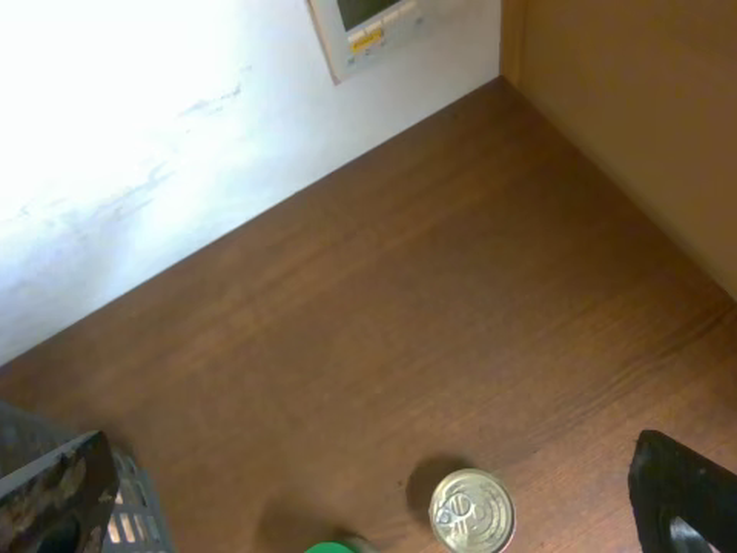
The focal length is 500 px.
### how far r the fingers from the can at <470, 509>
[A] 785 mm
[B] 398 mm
[B]

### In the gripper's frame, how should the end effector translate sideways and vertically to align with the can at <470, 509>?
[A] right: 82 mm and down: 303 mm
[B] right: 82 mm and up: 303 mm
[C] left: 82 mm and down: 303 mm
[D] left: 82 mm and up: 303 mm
[A]

